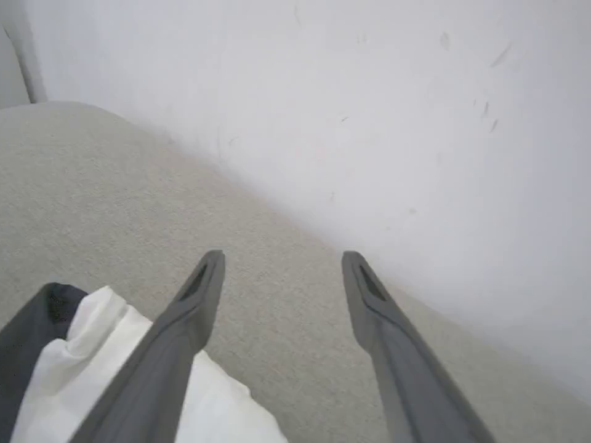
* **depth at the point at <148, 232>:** 12.6 inches
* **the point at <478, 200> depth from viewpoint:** 15.8 inches
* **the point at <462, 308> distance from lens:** 19.4 inches
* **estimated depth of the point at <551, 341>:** 17.3 inches
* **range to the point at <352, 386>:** 10.1 inches
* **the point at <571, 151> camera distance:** 12.9 inches
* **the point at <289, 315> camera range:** 11.5 inches
